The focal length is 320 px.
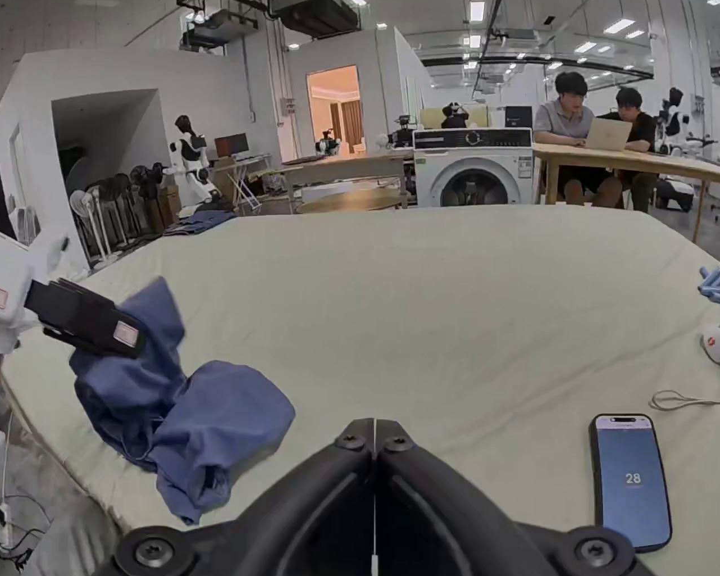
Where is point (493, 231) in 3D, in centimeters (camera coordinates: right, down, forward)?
(36.1, -15.3, 80.4)

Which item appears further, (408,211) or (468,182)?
(468,182)

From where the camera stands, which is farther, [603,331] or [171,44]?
[171,44]

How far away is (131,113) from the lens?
404.9 cm

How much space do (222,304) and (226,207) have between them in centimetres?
370.9

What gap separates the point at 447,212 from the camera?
1028 millimetres

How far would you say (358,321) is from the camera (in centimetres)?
49.1

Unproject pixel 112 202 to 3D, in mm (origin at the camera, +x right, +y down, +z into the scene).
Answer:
(-3689, -1237, 3723)

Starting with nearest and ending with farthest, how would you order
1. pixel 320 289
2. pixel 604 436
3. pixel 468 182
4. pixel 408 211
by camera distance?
pixel 604 436 < pixel 320 289 < pixel 408 211 < pixel 468 182

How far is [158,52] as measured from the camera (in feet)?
11.883

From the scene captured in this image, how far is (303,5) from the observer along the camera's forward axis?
12.653 ft

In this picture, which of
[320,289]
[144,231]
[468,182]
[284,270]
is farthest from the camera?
[144,231]

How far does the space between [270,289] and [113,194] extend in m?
4.759

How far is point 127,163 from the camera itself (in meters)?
4.487

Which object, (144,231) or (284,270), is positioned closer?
(284,270)

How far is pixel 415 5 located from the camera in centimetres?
570.7

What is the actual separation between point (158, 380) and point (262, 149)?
261.74 inches

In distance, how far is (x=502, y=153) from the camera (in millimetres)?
1330

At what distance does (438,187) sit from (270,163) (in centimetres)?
542.8

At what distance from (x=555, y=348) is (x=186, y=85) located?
20.662ft

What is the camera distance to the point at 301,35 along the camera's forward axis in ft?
17.705

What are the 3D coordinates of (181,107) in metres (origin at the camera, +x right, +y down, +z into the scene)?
(-3.076, -3.029, 4.326)

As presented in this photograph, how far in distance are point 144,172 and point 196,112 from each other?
5.035ft
